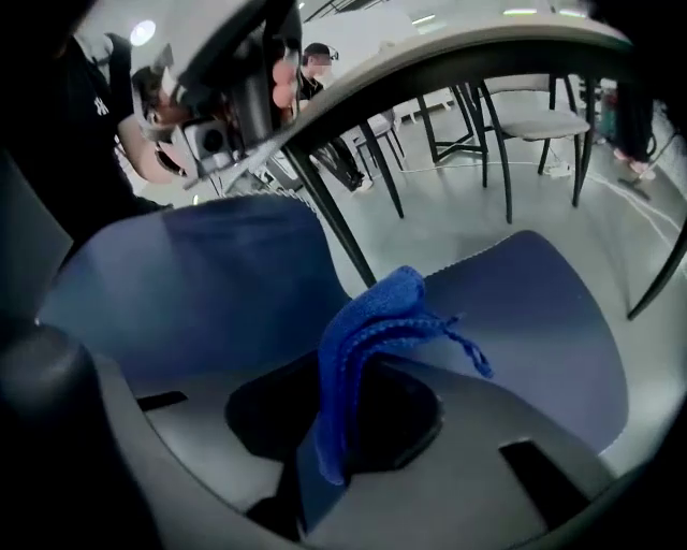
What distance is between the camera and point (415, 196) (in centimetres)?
109.7

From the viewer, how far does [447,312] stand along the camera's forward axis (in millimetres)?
235

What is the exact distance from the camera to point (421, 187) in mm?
1114

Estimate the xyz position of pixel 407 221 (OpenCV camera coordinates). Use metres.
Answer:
(0.427, -0.331, 1.008)

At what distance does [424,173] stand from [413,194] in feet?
1.013

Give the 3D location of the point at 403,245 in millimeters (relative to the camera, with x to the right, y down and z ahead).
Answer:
(358, -156, 925)

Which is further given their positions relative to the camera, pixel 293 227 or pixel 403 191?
pixel 403 191

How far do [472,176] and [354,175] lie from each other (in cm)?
111.5

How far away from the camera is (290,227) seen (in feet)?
0.647

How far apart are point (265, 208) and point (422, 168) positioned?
1.599 metres

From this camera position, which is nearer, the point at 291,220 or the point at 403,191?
the point at 291,220

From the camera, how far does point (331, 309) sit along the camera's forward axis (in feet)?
0.808

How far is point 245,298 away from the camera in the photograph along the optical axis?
0.513ft

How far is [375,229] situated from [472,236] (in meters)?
0.639

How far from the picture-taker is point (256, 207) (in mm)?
171

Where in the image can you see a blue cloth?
(376,313)

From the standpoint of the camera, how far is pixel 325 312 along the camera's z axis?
0.777 feet

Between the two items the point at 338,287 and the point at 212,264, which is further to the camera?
the point at 338,287
